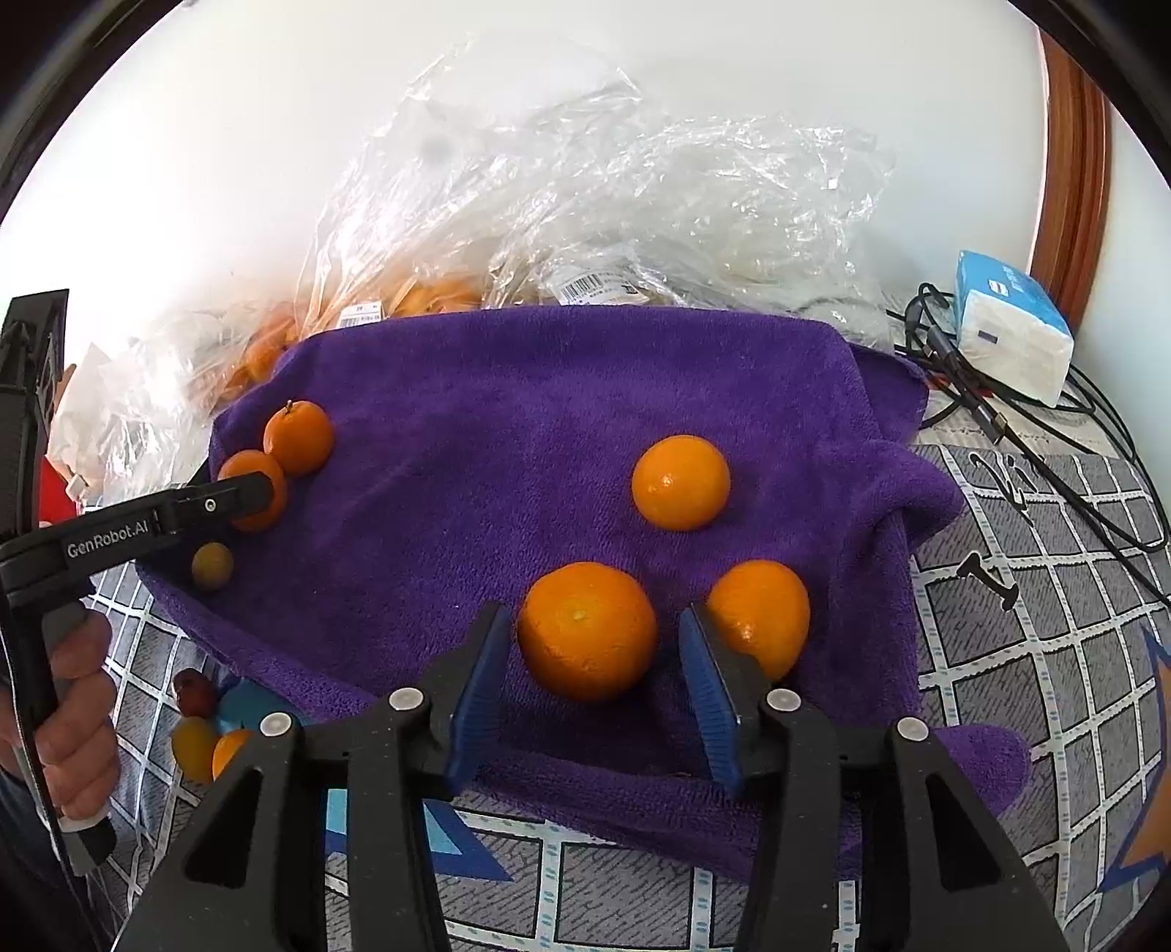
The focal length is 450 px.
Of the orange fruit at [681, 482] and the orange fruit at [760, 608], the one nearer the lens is the orange fruit at [760, 608].
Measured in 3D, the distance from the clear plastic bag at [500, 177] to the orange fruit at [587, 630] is 0.307 m.
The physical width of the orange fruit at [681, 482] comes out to 0.033 m.
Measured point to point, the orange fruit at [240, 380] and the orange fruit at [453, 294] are 0.213 m apart.
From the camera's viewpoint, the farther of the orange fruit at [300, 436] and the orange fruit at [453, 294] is the orange fruit at [453, 294].
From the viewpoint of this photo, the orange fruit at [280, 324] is 0.311 m away.
